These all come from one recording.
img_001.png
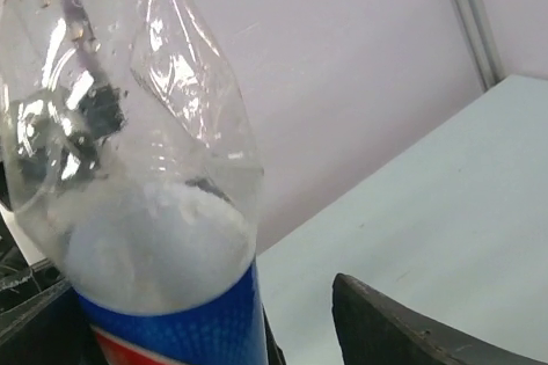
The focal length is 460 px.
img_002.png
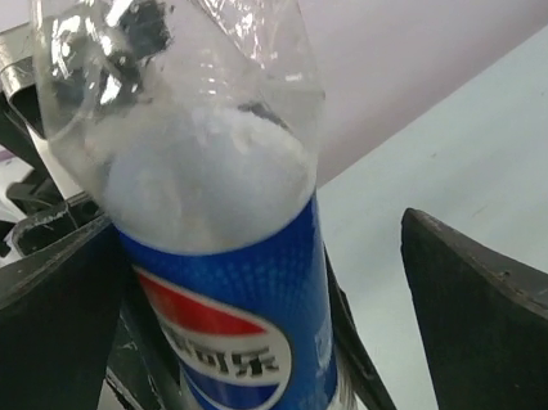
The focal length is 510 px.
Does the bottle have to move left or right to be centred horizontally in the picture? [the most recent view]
Right

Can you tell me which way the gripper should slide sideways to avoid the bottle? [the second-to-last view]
Right

